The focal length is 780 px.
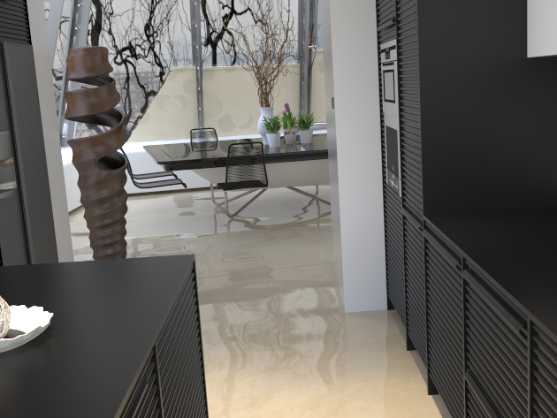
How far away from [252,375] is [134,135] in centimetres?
797

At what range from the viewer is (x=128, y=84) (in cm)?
1126

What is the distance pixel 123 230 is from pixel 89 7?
4.64 meters

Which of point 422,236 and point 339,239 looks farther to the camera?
point 339,239

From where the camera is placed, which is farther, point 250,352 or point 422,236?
point 250,352

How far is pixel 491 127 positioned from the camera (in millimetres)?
3391

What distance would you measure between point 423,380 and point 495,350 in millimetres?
1458

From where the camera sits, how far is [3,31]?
17.1ft

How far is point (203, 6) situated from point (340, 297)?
679cm

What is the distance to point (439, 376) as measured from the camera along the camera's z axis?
3331 mm

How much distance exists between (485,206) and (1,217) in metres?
3.01

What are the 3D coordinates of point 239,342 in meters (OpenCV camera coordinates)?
(-0.23, 0.77, 4.55)

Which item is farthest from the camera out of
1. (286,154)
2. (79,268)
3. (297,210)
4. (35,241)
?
(297,210)

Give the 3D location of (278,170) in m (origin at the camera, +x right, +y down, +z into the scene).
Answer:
(0.01, -0.42, 8.52)

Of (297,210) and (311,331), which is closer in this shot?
(311,331)

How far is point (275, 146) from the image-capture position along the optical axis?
8870mm

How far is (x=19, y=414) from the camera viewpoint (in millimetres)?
1552

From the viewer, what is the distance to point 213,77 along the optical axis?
11419 millimetres

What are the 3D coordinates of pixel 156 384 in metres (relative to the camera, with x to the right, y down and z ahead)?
(-0.30, 0.44, 1.99)

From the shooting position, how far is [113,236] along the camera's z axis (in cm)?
685

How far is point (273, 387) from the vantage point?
3.83 meters

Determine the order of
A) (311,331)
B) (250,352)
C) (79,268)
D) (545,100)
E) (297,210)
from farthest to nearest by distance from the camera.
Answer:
1. (297,210)
2. (311,331)
3. (250,352)
4. (545,100)
5. (79,268)

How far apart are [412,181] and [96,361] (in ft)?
7.46
